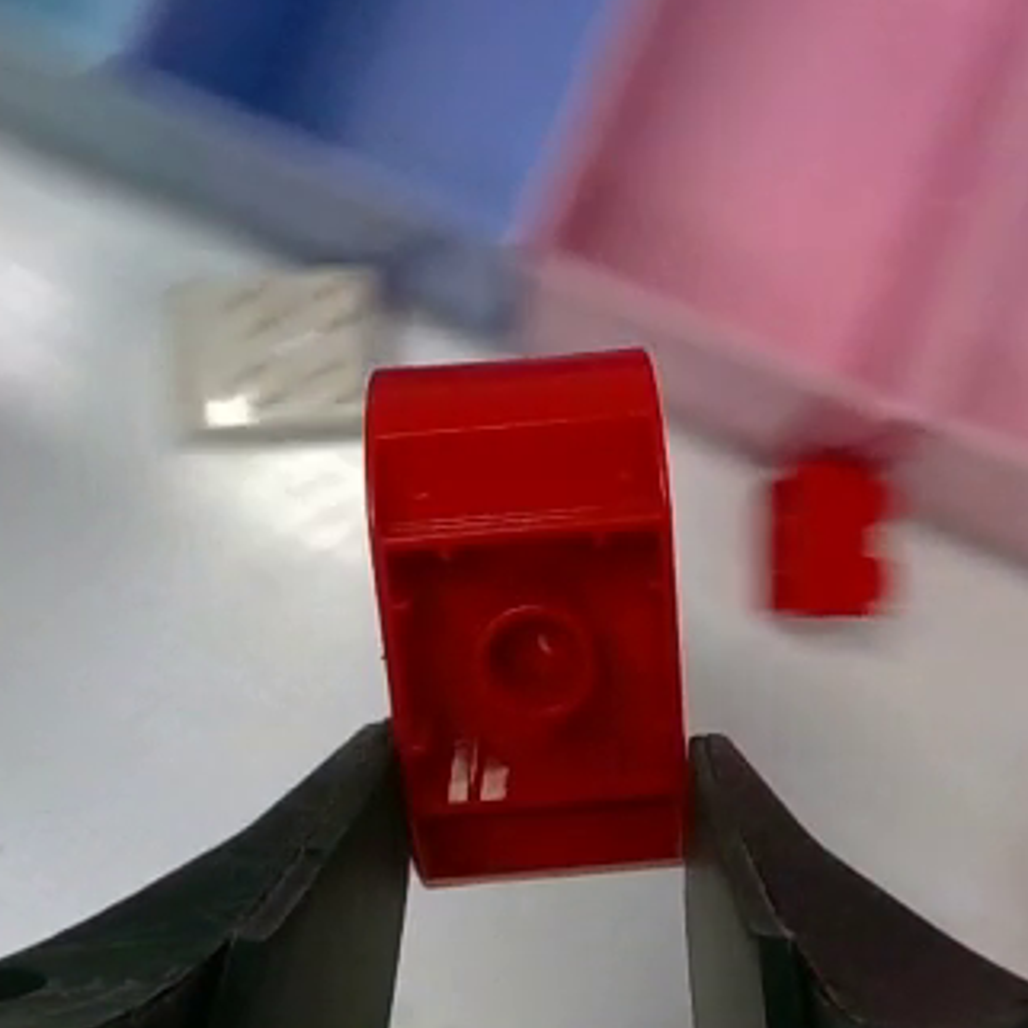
Of right or left, which half of the picture contains the white brick at x=289, y=357?
left

In image coordinates where x increases rightward, what sign, positive or negative, does the horizontal displacement from the held red brick at x=520, y=610 to the white brick at x=289, y=357 have?
negative

